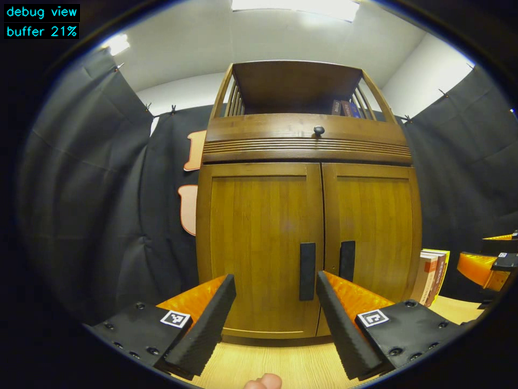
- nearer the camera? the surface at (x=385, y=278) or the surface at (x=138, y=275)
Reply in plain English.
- The surface at (x=385, y=278).
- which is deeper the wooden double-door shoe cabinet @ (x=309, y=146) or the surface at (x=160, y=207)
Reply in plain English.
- the surface at (x=160, y=207)
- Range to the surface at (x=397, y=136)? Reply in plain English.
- It's roughly 335 mm from the lens.
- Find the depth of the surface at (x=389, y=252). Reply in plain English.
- Looks like 293 mm.
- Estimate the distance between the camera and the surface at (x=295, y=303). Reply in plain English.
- That's 307 mm.
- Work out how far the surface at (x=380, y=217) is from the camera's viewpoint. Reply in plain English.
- It's about 316 mm away.
